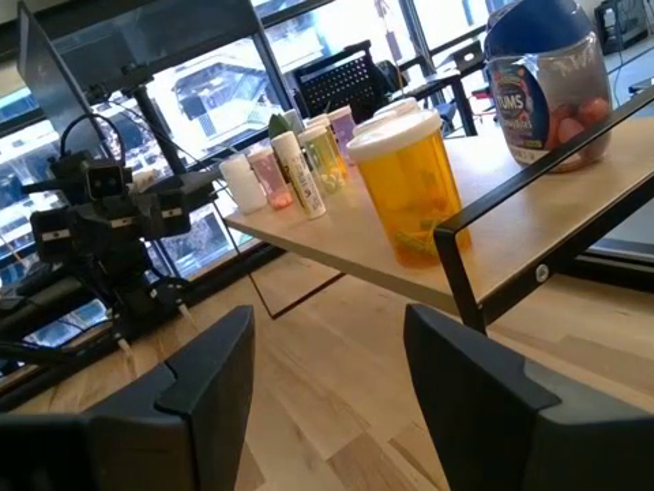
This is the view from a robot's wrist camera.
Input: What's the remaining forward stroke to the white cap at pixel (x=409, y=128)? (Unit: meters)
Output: 0.101 meters
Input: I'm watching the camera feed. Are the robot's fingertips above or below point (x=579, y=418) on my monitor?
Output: Above
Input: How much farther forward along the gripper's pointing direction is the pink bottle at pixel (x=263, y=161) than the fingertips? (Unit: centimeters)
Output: 34.9 centimeters
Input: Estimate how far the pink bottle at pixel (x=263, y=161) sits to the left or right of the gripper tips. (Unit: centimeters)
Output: Left by 4.2 centimeters
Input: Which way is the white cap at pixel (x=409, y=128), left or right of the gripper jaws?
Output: Right
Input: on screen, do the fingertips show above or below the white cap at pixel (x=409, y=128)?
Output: Below
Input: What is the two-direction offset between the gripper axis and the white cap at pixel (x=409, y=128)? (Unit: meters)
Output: Right by 0.039 meters, then up by 0.036 meters
